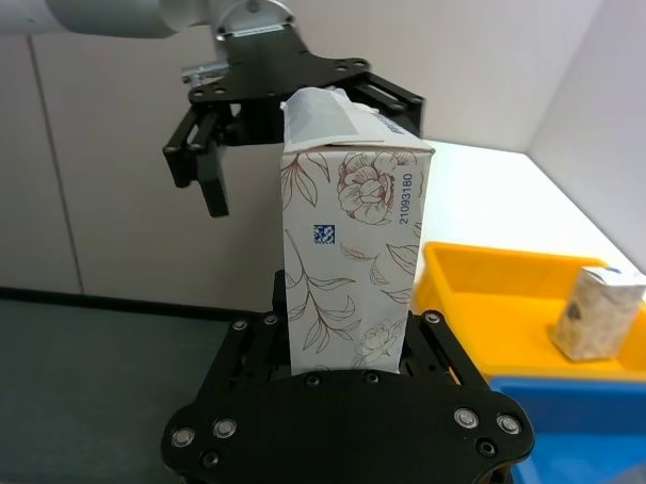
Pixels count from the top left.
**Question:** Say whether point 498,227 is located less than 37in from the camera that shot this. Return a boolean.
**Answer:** true

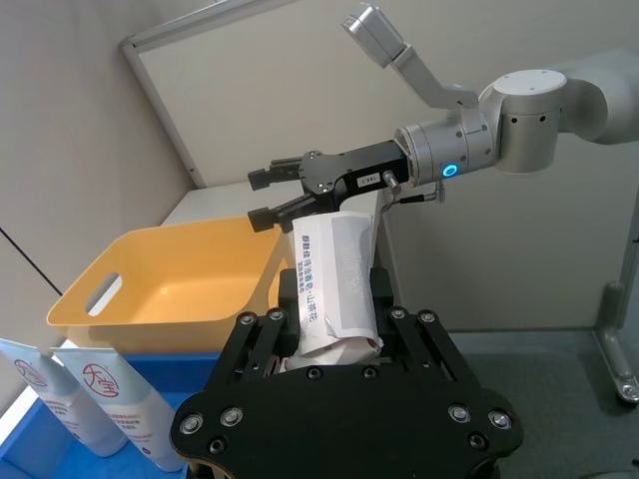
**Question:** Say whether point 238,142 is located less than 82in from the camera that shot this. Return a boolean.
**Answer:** true

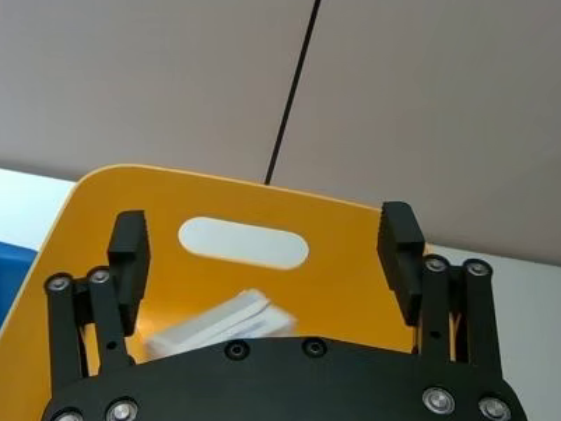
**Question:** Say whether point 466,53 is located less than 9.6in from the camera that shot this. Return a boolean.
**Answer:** false

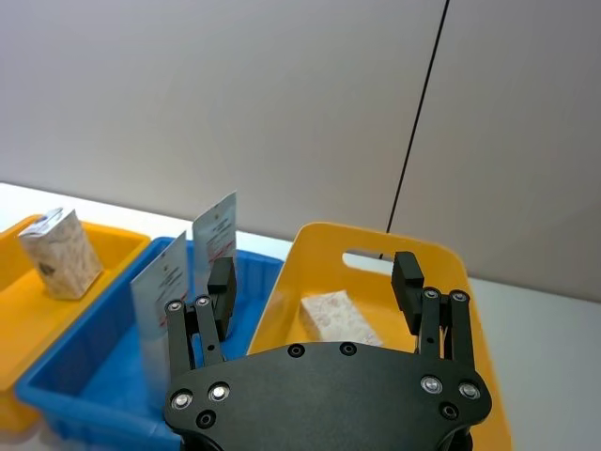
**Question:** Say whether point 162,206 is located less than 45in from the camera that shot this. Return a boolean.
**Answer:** true

